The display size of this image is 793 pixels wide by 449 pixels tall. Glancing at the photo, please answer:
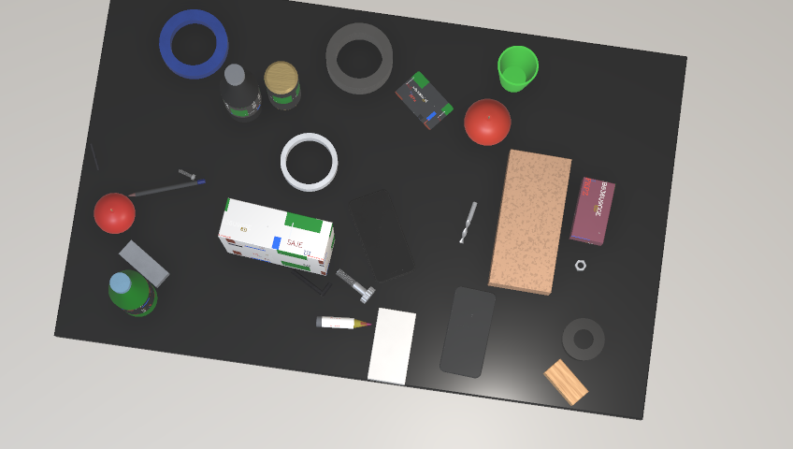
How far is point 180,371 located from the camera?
369.7 centimetres

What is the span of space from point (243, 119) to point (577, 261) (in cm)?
58.7

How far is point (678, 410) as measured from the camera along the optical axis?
369.7 cm

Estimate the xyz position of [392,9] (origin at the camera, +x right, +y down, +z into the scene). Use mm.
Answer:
(-8, -429, 3803)

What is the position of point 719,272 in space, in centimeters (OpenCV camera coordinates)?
(63.5, 9.5, 373.6)

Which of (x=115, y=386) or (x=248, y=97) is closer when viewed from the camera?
(x=248, y=97)

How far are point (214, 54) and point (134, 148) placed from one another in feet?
0.659

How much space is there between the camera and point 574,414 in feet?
12.119

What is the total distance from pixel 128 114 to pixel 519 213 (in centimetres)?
65.8

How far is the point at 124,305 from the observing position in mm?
2912

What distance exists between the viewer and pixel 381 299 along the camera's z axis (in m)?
3.067

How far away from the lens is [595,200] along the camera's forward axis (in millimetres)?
3058

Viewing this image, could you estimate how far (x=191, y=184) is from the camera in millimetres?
3083

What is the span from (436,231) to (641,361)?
0.392 m

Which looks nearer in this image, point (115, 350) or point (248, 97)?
point (248, 97)

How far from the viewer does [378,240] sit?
3072 mm

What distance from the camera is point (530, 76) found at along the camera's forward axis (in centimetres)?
307.0

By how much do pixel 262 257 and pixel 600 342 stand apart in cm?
55.8

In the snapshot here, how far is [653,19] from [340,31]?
950 mm

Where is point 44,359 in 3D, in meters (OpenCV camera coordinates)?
(-0.685, 0.263, 3.697)

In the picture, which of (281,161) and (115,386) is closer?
(281,161)
